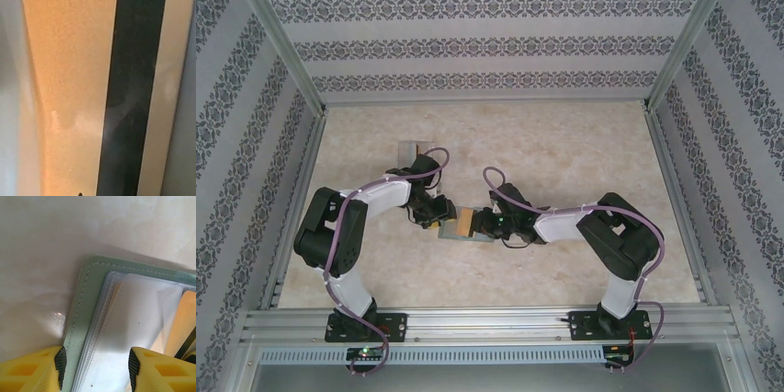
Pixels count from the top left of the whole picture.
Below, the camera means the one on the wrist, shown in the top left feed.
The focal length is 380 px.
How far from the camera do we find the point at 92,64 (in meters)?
0.09

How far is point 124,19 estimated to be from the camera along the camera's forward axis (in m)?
0.08

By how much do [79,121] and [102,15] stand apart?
0.03 m

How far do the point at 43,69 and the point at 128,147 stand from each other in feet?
0.11

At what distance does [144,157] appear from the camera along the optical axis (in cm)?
8.7

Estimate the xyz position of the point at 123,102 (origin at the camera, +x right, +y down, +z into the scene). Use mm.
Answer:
(6, 1, 88)

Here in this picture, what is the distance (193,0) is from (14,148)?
84 millimetres

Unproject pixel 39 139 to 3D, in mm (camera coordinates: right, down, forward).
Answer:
(-17, 12, 116)

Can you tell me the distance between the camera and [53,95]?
0.11 m

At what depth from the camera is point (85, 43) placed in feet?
0.31

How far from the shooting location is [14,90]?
0.410ft

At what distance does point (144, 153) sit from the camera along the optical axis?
3.43 inches

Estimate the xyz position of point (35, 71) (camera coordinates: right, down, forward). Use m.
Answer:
(-0.018, -0.008, 0.112)

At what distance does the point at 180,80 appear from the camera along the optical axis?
0.256 ft

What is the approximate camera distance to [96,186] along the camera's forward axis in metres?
0.10

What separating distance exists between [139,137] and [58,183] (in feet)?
0.12
